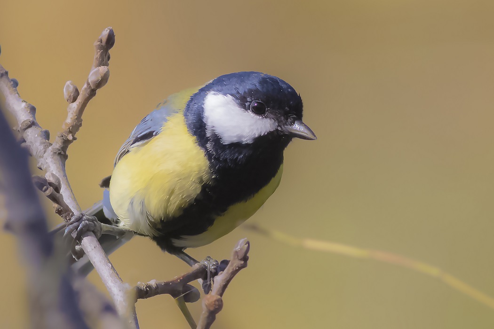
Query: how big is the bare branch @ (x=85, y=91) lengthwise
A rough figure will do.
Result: 3 centimetres.
